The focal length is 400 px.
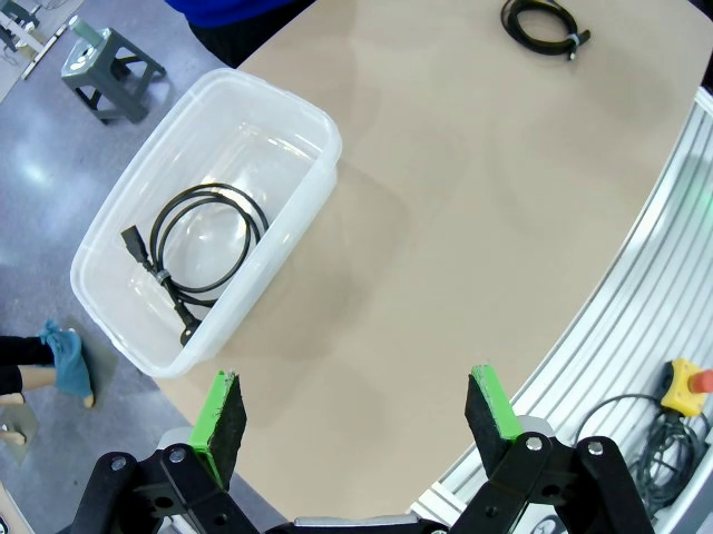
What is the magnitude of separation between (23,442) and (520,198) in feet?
7.73

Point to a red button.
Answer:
(706, 382)

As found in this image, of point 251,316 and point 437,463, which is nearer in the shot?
point 437,463

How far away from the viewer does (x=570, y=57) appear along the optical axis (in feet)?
1.59

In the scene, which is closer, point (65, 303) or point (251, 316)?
point (251, 316)

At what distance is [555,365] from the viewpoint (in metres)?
0.56

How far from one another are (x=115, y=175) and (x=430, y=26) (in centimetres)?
167.2

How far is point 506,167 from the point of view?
0.48m

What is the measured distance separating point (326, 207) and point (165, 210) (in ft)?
0.71

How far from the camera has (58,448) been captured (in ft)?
4.73

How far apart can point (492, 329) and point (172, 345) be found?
39.4 centimetres

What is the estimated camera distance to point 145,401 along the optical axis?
1.42 metres

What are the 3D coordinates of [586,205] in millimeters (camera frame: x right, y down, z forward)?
(298, -90, 457)

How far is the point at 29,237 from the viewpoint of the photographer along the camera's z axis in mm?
1684

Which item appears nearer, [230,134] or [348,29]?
[230,134]

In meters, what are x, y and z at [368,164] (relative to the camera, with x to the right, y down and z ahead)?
(0.017, -0.142, 0.504)

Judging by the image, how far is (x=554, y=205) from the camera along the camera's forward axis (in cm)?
46.3

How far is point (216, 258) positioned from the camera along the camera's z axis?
0.50 metres

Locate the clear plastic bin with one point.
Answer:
(312, 117)
